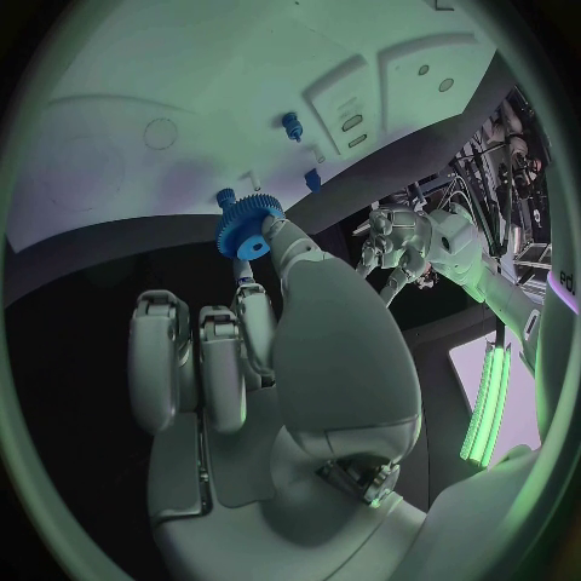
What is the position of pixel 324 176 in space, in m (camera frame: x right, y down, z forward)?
(0.062, -0.146, 0.233)

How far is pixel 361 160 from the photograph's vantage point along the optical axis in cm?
22.0

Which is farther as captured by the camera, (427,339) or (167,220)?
(427,339)

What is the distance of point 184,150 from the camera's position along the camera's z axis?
0.093m

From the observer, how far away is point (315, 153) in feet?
0.520

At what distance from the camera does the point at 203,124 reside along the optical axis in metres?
0.082

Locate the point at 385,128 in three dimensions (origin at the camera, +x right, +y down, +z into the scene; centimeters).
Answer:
(12.3, -16.0, 14.2)

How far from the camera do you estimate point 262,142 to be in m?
0.124

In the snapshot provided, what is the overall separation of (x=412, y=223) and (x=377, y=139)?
11.1cm

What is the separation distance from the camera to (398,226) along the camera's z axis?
20.2 cm

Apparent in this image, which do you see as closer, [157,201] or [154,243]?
[157,201]

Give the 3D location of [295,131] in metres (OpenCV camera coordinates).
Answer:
(0.008, -0.103, 0.108)

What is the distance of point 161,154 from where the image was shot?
0.082 m

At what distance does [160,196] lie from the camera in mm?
118

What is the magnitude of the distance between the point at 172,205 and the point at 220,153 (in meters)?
0.073

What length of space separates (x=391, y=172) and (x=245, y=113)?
37.2 centimetres

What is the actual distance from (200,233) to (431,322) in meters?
3.484

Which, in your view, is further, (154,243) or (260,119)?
(154,243)

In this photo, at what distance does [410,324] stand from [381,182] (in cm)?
305.3

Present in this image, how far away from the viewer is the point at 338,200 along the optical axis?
1.262 ft

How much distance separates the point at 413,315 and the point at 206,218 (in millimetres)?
3323

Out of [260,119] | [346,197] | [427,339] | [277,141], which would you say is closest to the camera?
[260,119]

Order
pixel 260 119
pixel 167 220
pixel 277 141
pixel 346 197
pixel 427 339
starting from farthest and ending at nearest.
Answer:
pixel 427 339
pixel 346 197
pixel 167 220
pixel 277 141
pixel 260 119
